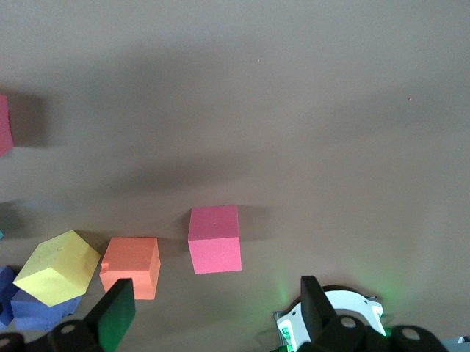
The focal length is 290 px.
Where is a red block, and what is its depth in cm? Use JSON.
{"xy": [215, 239], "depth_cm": 32.7}
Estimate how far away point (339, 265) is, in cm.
45.3
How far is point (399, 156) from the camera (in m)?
0.346
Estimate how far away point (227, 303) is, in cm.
49.3
